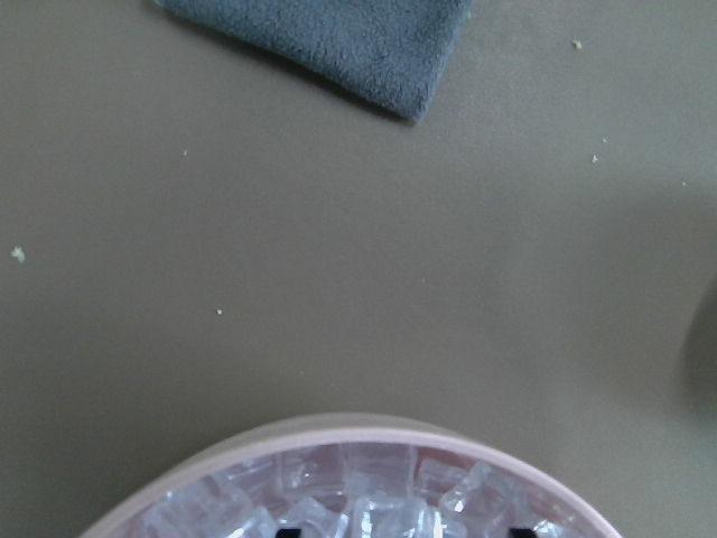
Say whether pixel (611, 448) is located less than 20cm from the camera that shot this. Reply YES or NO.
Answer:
NO
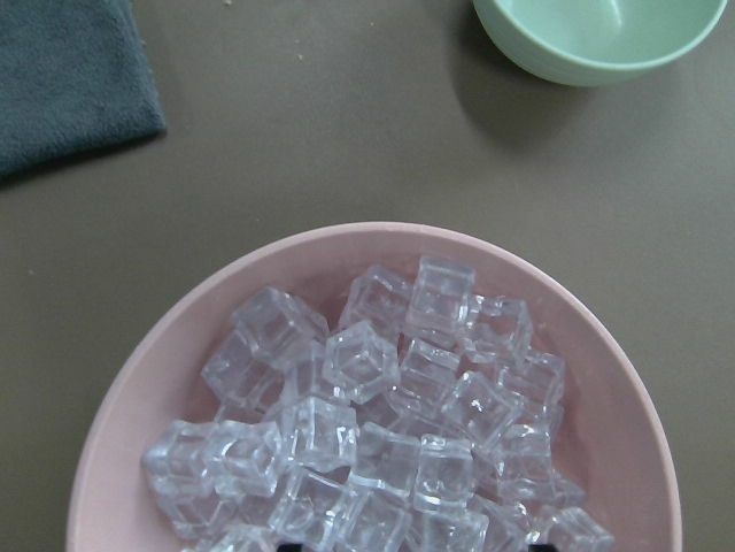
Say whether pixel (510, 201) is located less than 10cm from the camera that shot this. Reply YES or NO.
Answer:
NO
